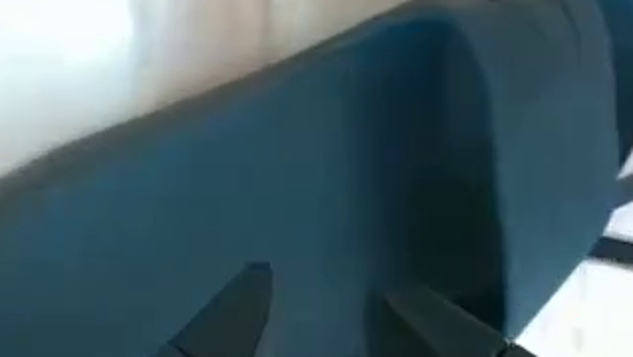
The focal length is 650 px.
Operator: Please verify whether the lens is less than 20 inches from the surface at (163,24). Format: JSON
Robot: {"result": true}
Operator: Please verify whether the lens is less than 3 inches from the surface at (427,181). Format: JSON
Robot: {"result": false}
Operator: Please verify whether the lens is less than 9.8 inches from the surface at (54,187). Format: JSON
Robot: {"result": true}
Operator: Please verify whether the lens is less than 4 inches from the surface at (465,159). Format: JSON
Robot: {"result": false}
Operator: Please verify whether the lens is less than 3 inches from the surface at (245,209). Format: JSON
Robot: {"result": false}
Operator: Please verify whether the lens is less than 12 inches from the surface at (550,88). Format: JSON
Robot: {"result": true}
